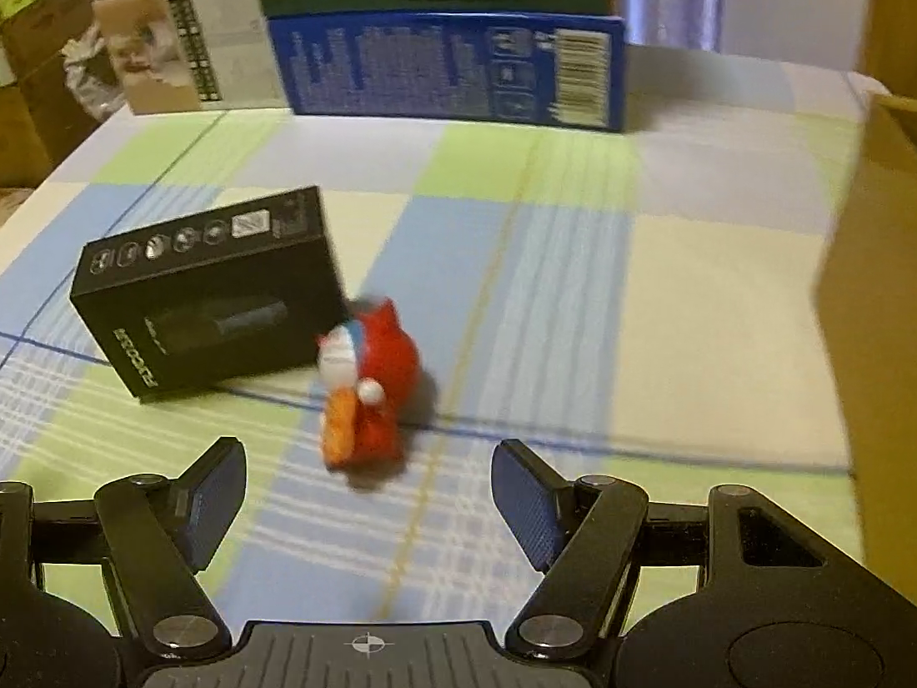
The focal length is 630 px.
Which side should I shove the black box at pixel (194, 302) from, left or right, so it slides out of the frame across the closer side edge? right
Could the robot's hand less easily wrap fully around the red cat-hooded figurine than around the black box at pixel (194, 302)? no
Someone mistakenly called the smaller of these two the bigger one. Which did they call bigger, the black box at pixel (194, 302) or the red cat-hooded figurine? the red cat-hooded figurine
